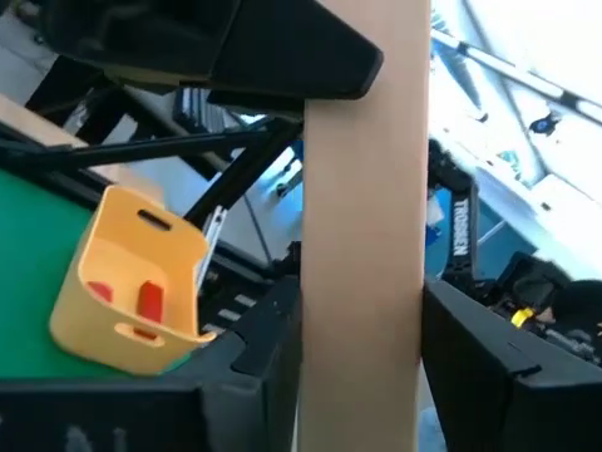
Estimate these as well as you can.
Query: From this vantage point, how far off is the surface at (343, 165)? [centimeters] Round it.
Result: 10 cm
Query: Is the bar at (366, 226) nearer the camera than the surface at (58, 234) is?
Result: yep
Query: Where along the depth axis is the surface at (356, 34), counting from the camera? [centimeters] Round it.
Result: 10 cm
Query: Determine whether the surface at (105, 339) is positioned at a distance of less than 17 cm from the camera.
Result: nope
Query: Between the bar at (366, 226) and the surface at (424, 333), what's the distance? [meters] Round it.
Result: 0.03 m
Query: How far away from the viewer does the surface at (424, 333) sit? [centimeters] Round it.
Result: 9 cm
